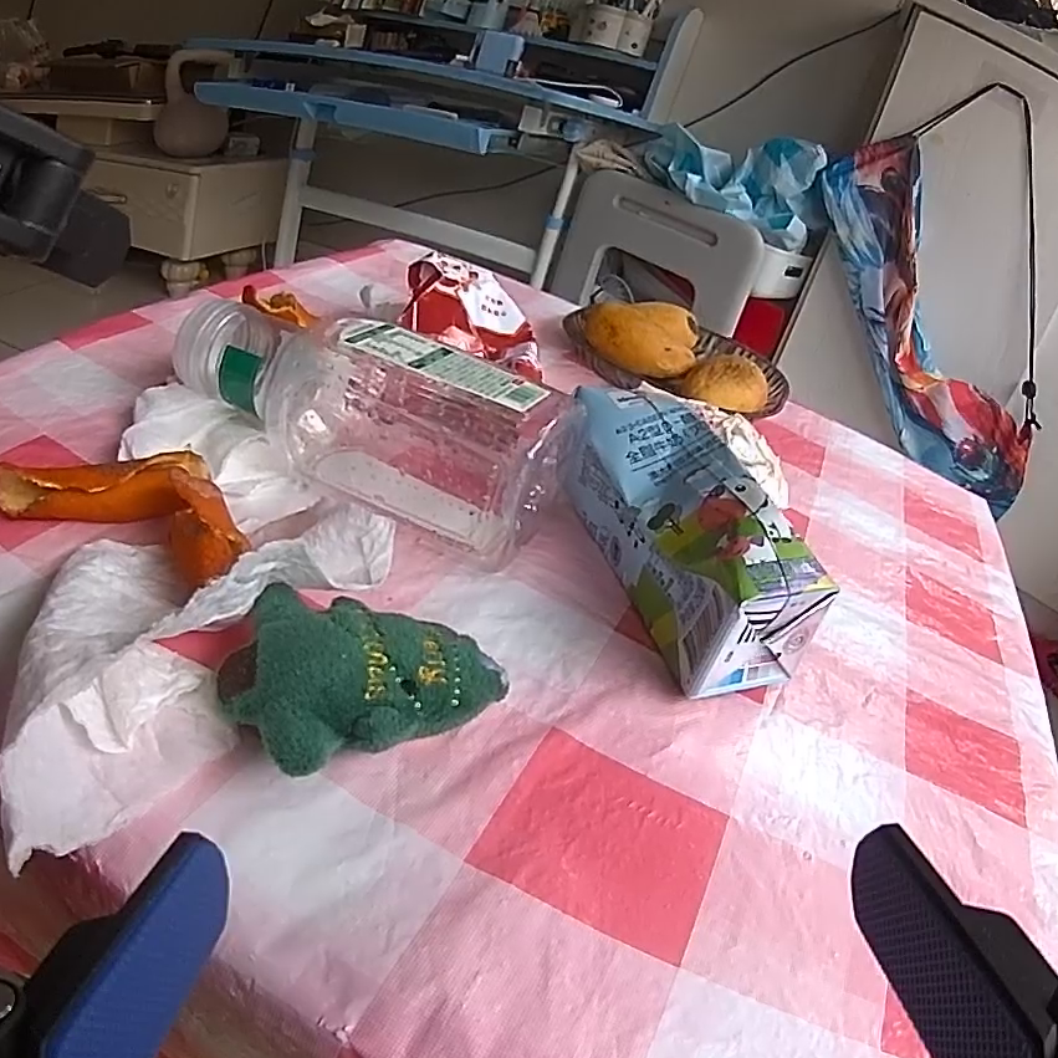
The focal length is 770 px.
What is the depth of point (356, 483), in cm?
26.3
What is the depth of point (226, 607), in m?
0.179
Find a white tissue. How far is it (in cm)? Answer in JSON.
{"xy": [112, 720], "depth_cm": 15.7}
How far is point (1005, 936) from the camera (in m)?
0.072
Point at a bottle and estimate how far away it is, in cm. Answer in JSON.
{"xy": [388, 417], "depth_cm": 24.5}
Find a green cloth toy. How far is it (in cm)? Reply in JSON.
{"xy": [353, 674], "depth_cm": 17.2}
